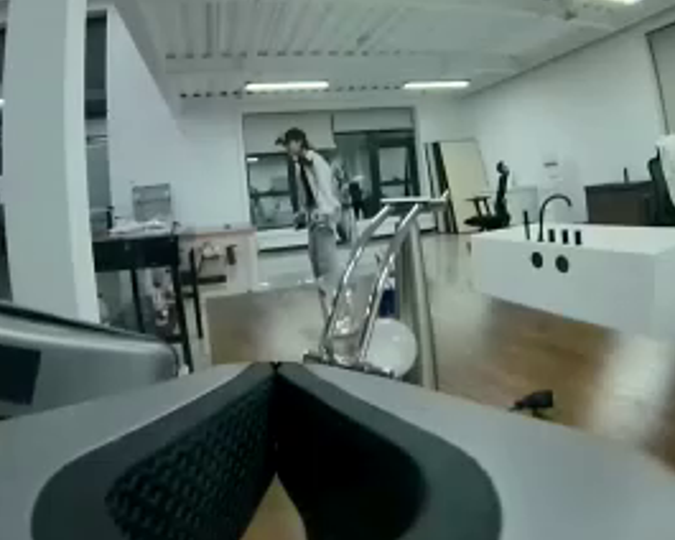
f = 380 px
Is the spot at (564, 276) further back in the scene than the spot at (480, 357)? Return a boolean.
true
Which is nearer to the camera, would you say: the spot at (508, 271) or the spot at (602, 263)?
the spot at (602, 263)
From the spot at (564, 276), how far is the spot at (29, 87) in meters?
about 2.69 m
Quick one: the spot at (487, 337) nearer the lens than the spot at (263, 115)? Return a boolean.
true
